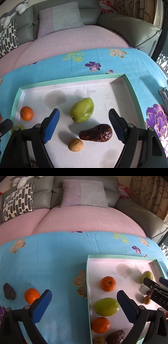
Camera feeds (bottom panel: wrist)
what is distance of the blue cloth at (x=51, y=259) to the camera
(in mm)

217 mm, roughly.

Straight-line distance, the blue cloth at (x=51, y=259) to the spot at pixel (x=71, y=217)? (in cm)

It's about 29.3 cm.

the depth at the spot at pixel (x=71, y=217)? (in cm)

39.2 cm or so.

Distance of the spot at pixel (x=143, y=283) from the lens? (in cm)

About 18.1 cm from the camera.

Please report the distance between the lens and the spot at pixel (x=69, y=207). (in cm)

51.4 cm, roughly.

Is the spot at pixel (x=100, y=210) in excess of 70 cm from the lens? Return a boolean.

false

